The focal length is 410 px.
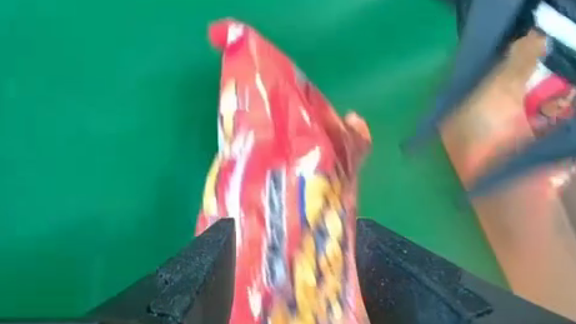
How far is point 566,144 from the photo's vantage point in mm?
160

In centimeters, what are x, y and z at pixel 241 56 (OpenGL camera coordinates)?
(-1.8, 4.1, -15.9)

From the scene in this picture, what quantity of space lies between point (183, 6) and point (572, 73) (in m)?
0.175

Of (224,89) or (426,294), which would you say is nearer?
(426,294)

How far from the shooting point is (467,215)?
0.354 m

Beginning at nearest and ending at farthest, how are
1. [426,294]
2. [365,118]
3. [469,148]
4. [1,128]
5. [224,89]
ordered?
1. [426,294]
2. [1,128]
3. [224,89]
4. [365,118]
5. [469,148]

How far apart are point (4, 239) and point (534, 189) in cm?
34.6

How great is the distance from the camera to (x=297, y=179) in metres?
0.154

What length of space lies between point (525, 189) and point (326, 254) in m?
0.244

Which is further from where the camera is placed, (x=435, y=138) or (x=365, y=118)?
(x=435, y=138)

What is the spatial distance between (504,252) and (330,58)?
0.791 ft

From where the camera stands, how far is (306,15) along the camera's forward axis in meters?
0.252

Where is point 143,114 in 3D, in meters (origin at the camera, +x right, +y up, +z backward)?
(-0.060, 0.020, -0.165)

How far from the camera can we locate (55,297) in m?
0.130

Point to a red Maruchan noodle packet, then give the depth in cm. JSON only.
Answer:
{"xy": [286, 187], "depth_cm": 15.1}

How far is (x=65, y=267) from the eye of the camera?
0.440 ft

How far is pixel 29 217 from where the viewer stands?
129 mm

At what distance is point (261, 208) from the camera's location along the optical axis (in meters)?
0.145
